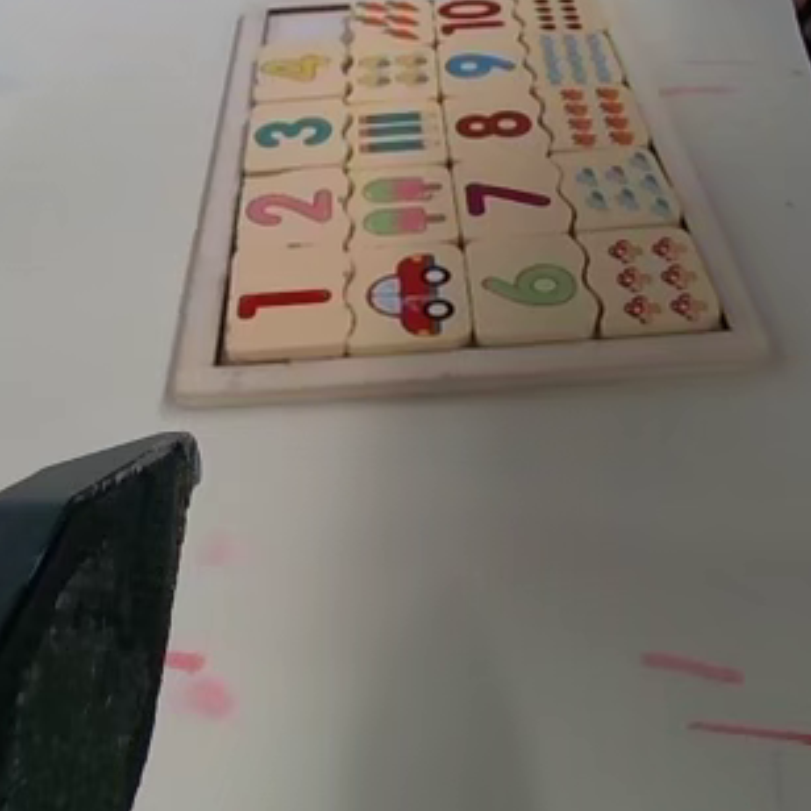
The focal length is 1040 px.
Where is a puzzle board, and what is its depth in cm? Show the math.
Location: (459, 204)
Edge pixels: (203, 206), (695, 177)
Apparent span = √((695 − 203)² + (206 − 177)²) = 493 px
Physical span ≈ 13.1 cm
Depth = focal length × physical span ÷ apparent span = 1040 × 13.1 ÷ 493 = 27.6 cm
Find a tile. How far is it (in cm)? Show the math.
Location: (530, 288)
Edge pixels: (472, 294), (585, 285)
Apparent span = √((585 − 472)² + (294 − 285)²) = 113 px
Physical span ≈ 2.6 cm
Depth = focal length × physical span ÷ apparent span = 1040 × 2.6 ÷ 113 = 23.9 cm
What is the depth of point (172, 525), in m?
0.095
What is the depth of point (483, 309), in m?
0.236
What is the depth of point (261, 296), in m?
0.238
